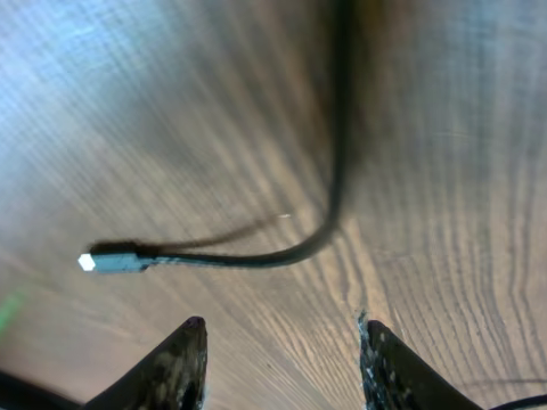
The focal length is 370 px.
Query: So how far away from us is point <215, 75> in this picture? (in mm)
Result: 92 mm
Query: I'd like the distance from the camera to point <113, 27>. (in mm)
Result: 87 mm
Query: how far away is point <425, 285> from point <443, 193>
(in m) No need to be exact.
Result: 0.05 m
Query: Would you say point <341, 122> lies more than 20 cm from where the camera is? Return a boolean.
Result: false
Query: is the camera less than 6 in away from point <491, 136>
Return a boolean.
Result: true
